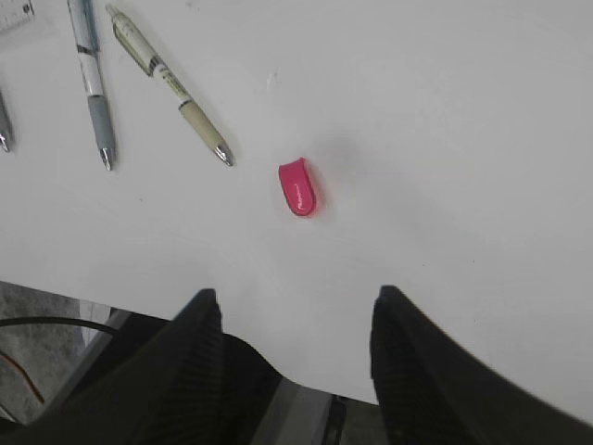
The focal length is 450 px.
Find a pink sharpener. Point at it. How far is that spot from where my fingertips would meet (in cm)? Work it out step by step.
Where the fingertips would meet: pixel (294, 300), depth ~ 12.1 cm
Pink sharpener: pixel (298, 187), depth ~ 28.6 cm
Forward = object depth - fingertip depth = 28.6 - 12.1 = 16.5 cm
Right of the fingertips ~ 0.1 cm
Down from the fingertips ~ -3.6 cm
Total distance = sqrt(forward**2 + right**2 + down**2) = sqrt(16.5**2 + 0.1**2 + (-3.6)**2) = 16.9 cm
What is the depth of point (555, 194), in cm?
29.4
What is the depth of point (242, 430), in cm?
66.2
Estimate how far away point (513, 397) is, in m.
0.07
